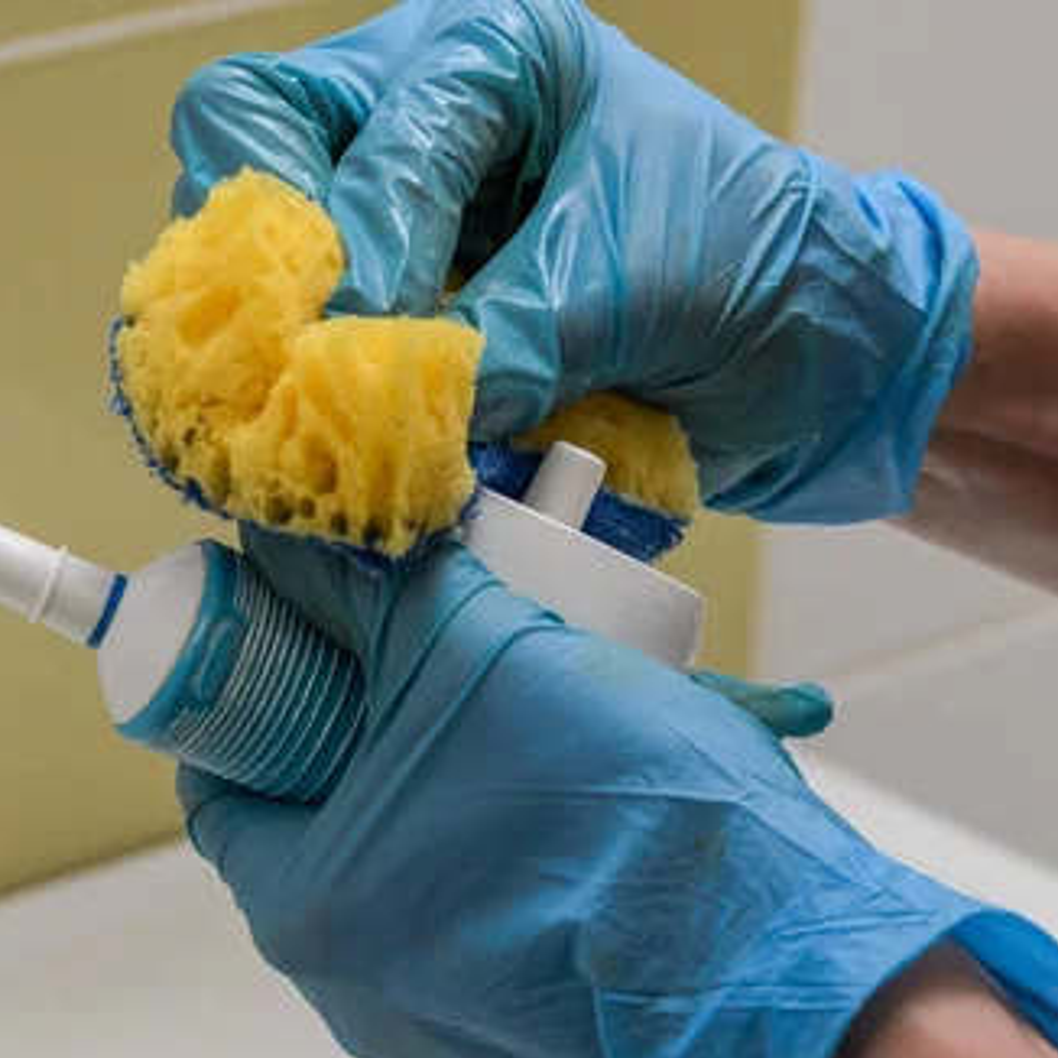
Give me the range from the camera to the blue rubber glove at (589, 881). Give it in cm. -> about 67.2 cm
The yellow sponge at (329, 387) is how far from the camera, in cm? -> about 63.4 cm
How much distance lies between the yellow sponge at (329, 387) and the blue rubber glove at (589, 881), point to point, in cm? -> about 10.5 cm
